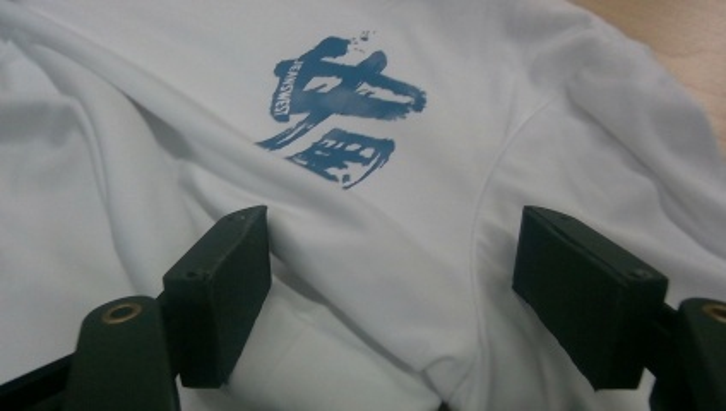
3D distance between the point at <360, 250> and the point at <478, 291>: 3.2 cm
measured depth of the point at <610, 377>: 6.8 cm
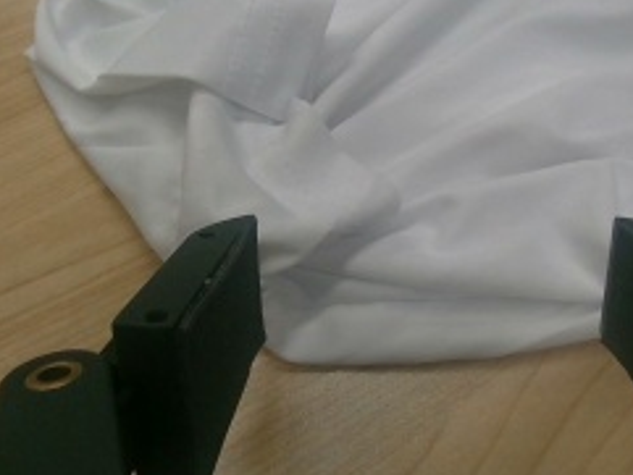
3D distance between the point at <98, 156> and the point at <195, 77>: 3.5 cm
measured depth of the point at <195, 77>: 14.1 cm
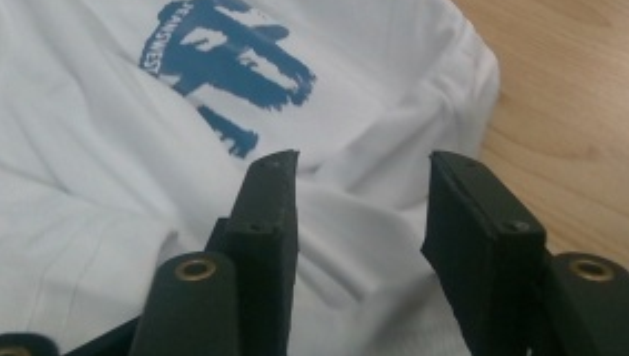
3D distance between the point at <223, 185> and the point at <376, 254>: 4.6 cm
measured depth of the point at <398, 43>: 16.7 cm
